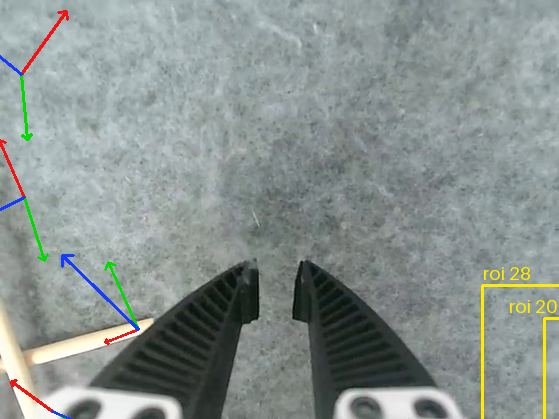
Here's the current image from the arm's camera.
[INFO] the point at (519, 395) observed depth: 14 cm
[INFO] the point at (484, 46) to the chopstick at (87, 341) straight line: 17 cm
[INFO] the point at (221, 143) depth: 14 cm
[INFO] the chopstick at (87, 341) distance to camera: 14 cm
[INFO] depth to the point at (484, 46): 13 cm
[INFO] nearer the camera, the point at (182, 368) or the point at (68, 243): the point at (182, 368)
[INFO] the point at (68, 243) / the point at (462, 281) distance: 14 cm
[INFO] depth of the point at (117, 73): 14 cm
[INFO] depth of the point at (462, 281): 14 cm
